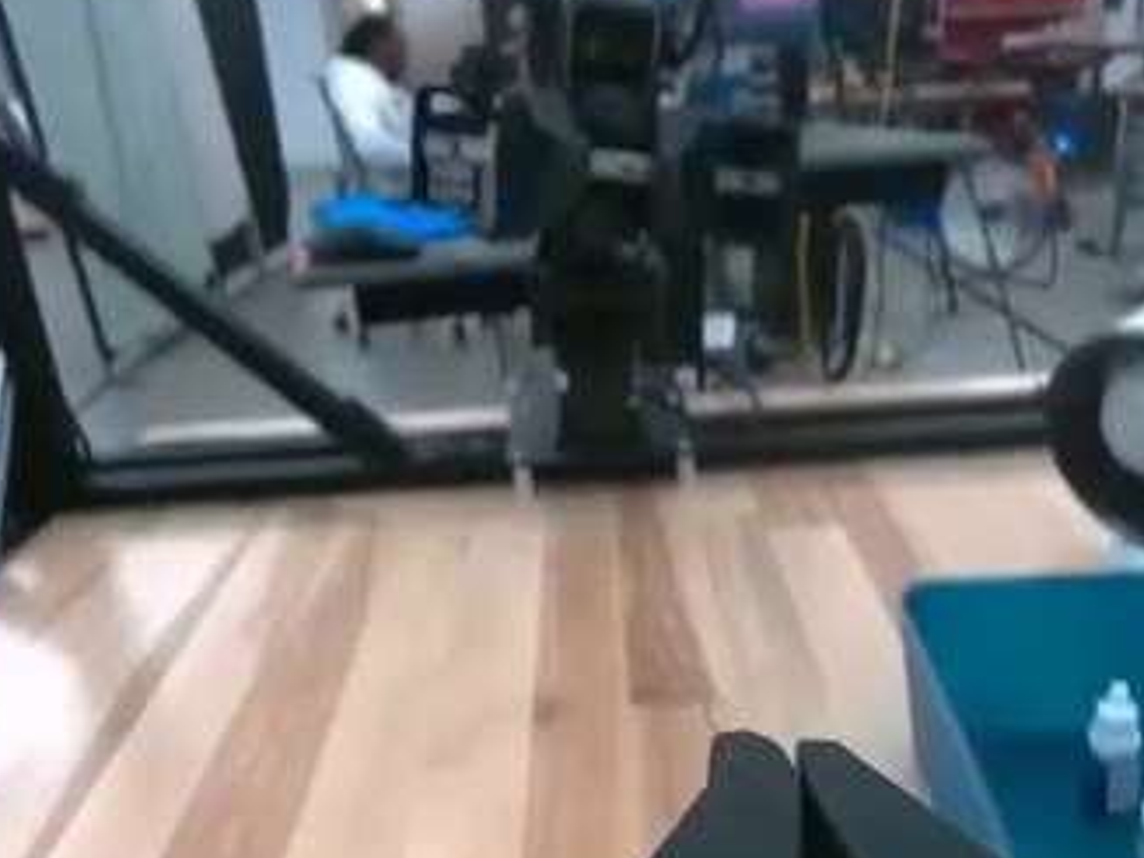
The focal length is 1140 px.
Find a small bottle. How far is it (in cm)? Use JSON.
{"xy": [1117, 733], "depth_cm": 40.2}
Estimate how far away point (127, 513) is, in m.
0.737
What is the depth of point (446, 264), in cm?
114.3
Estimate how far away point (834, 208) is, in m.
1.327
